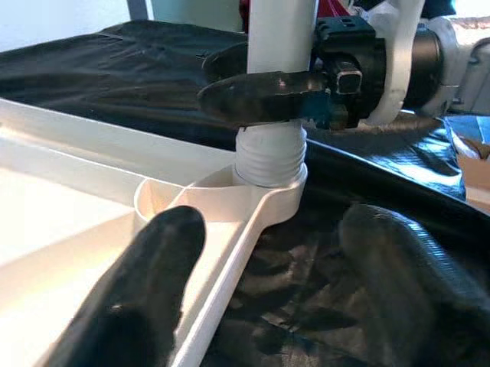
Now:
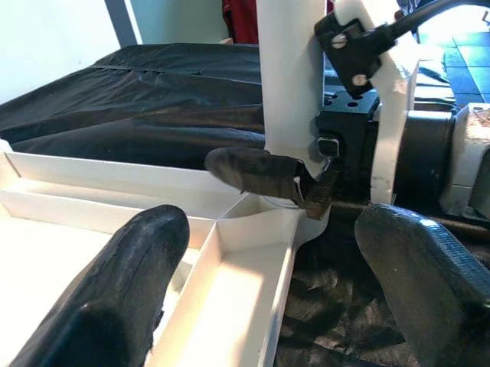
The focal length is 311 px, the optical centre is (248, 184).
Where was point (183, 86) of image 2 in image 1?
[184, 65]
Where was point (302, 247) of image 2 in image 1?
[268, 228]
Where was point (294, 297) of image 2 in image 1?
[249, 274]
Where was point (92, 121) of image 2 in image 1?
[86, 83]
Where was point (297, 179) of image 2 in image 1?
moved
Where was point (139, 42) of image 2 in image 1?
[150, 18]
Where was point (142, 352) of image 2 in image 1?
on the gripper
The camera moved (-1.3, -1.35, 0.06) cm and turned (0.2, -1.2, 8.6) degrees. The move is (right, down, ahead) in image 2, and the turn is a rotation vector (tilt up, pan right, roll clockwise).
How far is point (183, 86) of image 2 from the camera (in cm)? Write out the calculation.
In image 1: (184, 65)
Lens distortion: small
Without the rotation = (184, 65) rotated by (-0.2, 1.2, -8.6) degrees = (174, 77)
Shift in x = 174 − 183 = -9 px, too small to triangulate
Depth by eye ≈ 43.0 cm
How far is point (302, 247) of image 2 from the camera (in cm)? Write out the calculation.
In image 1: (268, 228)
Lens distortion: small
Without the rotation = (268, 228) rotated by (-0.2, 1.2, -8.6) degrees = (281, 225)
Shift in y = 225 − 247 = -22 px
Pixels from centre = 225 − 184 = 41 px
Depth = (focal length × move down − pixels from centre × move ahead) ÷ shift = (311 × (-1.35) − 41 × 0.06) ÷ (-22) = (-419.85 − 2.46) ÷ (-22) = -422.31 ÷ (-22) = 19.2 cm
